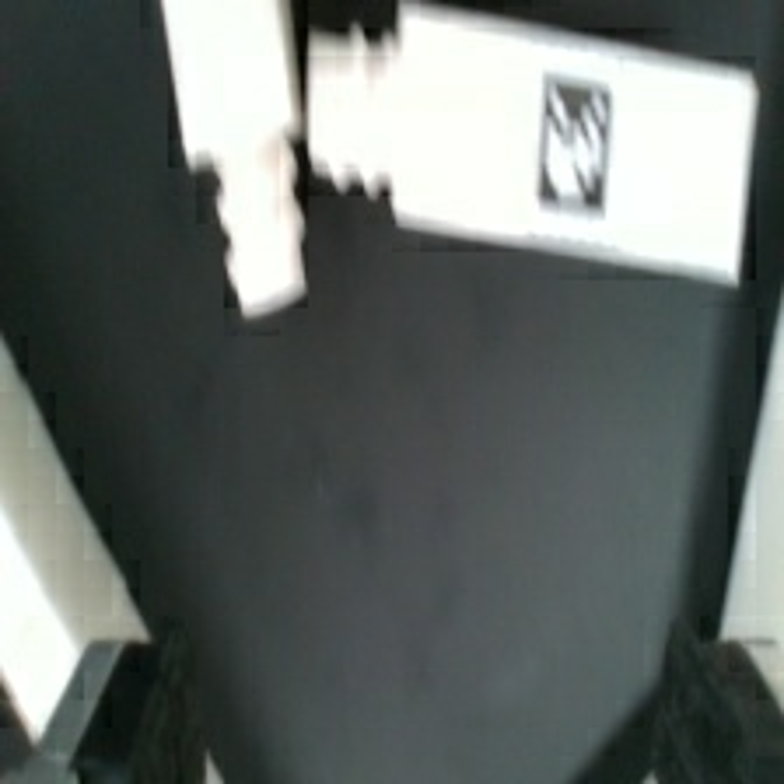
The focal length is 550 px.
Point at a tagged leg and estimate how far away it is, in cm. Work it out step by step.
Pixel: (554, 148)
Edge pixels: (309, 98), (748, 173)
Apparent size = sqrt((748 - 309)^2 + (173 - 98)^2) = 445 px
Actual size: about 13.6 cm
Distance from the camera = focal length * actual size / apparent size = 550 * 13.6 / 445 = 16.8 cm
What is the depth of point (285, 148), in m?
0.18
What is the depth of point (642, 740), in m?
0.21
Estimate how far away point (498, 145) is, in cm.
16.8
